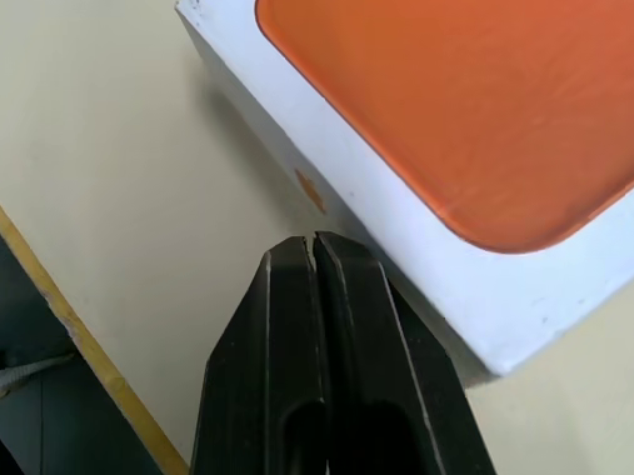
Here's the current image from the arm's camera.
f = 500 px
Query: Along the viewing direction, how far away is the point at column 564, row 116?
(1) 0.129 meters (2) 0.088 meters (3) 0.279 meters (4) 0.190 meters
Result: (2) 0.088 meters
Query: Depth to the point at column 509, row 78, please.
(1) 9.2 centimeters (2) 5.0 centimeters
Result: (1) 9.2 centimeters
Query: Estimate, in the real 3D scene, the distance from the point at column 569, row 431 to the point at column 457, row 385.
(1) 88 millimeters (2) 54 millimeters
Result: (2) 54 millimeters
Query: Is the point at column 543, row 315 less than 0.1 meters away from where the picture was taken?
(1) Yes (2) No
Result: (1) Yes
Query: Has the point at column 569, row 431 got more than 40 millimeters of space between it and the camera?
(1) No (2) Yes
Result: (2) Yes
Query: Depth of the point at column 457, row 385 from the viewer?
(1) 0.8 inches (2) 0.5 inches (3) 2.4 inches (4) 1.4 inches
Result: (3) 2.4 inches
